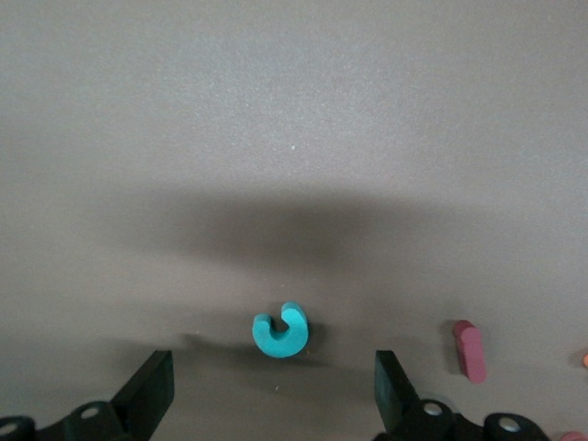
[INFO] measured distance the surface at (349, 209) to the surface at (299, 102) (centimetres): 5
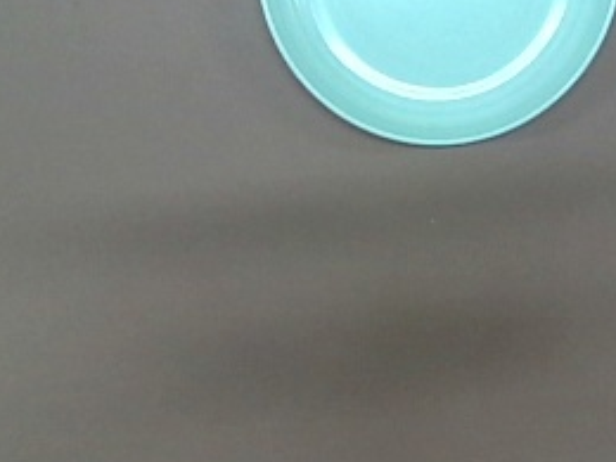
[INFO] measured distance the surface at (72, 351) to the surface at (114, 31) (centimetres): 20
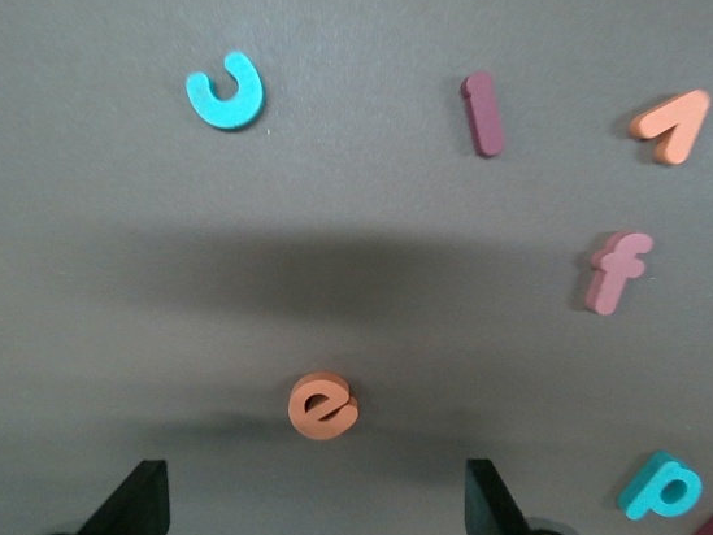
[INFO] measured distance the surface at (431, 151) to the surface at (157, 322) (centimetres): 12
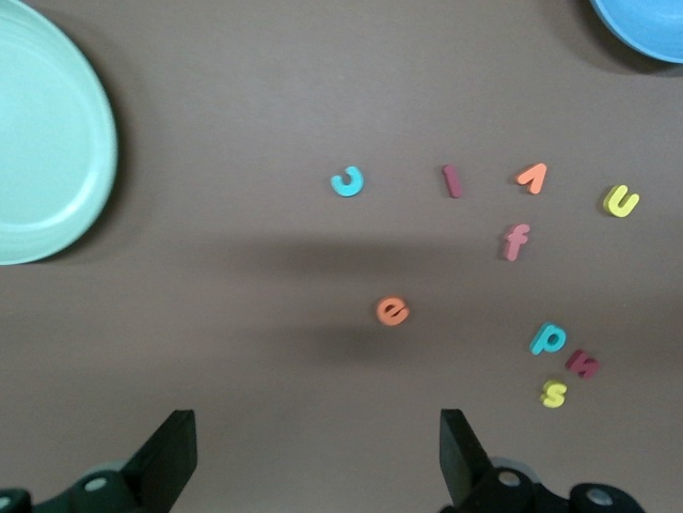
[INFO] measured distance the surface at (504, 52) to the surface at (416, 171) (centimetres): 12
